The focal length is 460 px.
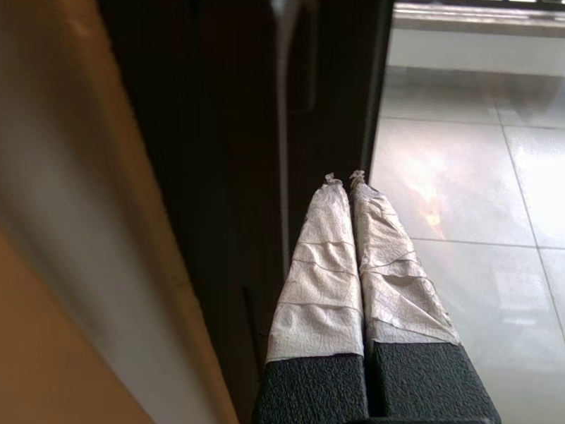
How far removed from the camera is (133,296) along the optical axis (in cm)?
20.3

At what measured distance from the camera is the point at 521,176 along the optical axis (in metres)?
1.564

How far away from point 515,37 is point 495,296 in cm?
107.8

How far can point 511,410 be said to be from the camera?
3.543 ft

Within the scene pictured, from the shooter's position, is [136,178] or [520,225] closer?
[136,178]

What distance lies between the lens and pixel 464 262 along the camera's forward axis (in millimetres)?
1361

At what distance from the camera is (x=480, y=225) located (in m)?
1.447

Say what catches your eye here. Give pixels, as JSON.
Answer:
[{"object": "handle", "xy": [288, 47]}]

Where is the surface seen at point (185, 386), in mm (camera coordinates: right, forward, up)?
(-63, 296, -113)

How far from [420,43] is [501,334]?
1.160 m

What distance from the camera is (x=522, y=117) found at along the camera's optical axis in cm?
173.6

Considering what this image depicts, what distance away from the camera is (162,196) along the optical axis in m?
0.219

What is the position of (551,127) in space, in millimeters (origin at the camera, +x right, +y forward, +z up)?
(1037, 1696, 325)

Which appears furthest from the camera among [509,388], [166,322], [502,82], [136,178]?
[502,82]

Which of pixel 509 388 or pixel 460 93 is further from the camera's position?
pixel 460 93

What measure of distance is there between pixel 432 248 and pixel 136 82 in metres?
1.348

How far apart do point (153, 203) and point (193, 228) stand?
0.032 metres

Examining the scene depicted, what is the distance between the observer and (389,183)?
1.575 meters
